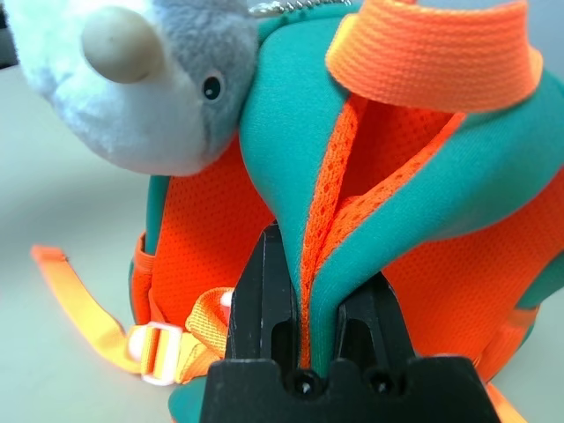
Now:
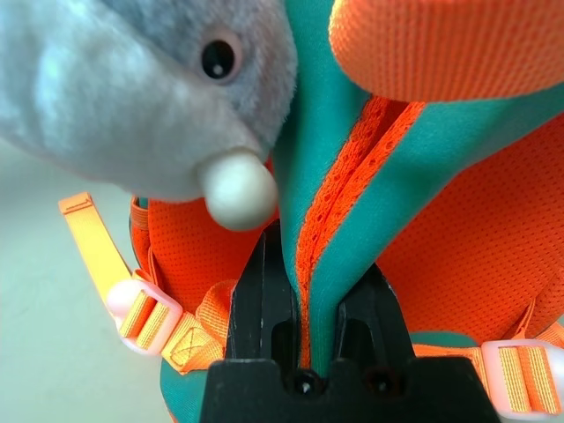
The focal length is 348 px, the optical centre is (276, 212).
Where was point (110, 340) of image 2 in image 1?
out of view
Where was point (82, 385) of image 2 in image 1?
out of view
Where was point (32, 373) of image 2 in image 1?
out of view
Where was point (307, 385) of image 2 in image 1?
on the gripper
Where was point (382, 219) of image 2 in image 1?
moved
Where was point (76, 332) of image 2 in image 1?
out of view
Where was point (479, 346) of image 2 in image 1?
out of view
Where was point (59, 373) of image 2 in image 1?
out of view
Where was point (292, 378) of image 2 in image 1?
on the gripper
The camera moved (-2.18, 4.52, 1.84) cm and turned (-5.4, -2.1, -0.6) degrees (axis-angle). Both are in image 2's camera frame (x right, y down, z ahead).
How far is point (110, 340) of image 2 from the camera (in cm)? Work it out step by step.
In image 1: out of view, so can't triangulate
Depth ≈ 23.2 cm
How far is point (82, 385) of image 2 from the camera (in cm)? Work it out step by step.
In image 1: out of view, so can't triangulate
Depth ≈ 21.2 cm
